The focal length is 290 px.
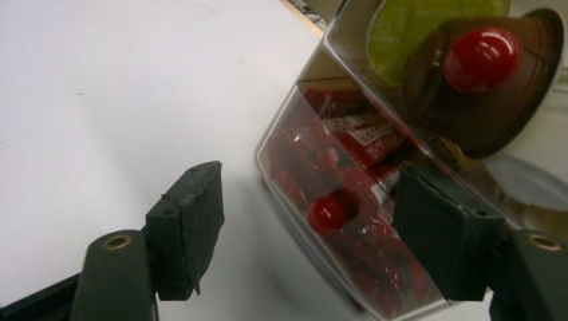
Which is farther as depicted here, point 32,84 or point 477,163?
point 32,84

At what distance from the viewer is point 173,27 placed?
0.921 ft

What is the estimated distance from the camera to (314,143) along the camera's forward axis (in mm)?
147

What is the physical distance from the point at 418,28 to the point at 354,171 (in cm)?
6.4

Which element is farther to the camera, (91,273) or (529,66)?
(529,66)

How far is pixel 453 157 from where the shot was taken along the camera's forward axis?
0.111m

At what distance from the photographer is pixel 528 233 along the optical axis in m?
0.062

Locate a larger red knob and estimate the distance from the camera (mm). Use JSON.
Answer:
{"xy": [482, 59], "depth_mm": 75}

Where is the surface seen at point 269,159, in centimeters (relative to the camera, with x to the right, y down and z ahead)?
(-0.8, 0.0, 17.0)

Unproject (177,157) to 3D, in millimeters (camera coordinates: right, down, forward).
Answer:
(-67, -2, 185)

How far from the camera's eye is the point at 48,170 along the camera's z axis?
0.144 meters

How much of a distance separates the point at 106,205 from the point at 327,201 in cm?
11.0

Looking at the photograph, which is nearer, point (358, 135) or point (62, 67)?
point (358, 135)

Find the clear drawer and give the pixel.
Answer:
(335, 221)

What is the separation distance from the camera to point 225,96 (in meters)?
0.247

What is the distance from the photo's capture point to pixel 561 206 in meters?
0.095

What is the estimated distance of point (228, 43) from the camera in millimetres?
309

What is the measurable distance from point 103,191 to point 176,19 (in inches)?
8.47
